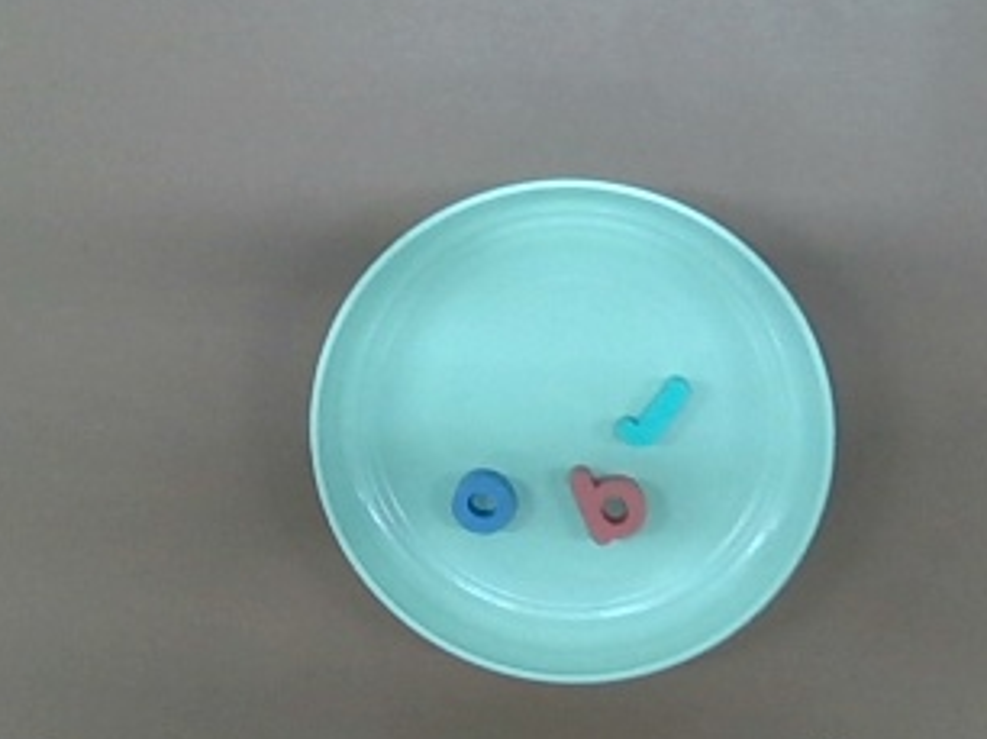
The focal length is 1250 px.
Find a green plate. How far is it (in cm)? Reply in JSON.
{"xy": [520, 321], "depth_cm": 48.8}
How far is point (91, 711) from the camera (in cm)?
53.8
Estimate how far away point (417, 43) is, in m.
0.474
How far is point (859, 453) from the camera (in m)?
0.490
